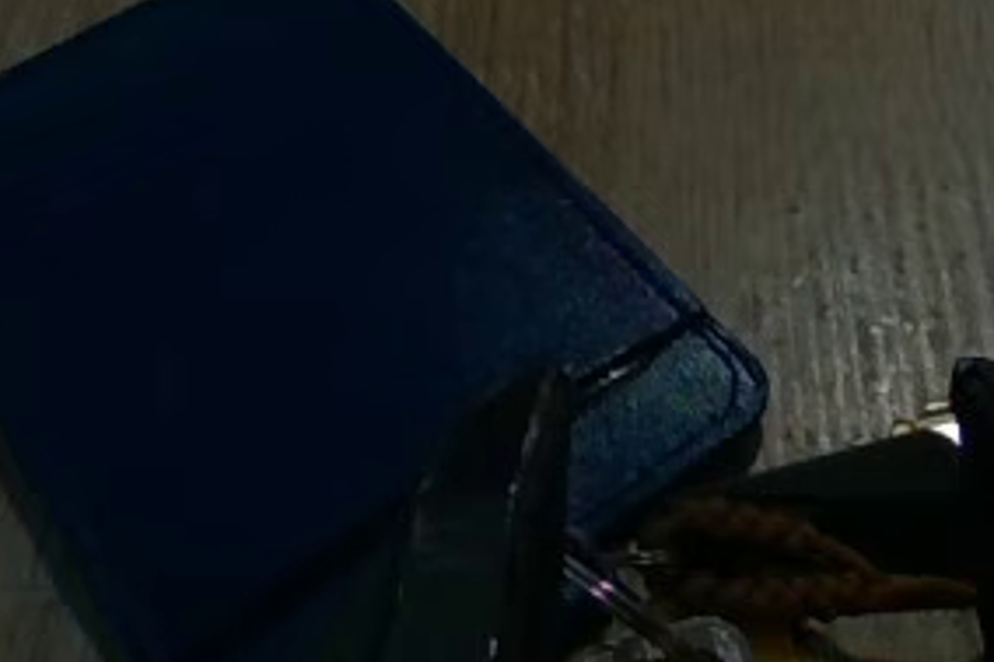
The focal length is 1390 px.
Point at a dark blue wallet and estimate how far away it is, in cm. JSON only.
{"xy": [236, 243], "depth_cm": 17.8}
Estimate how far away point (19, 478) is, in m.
0.17
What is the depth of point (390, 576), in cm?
8.1
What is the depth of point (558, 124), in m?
0.20
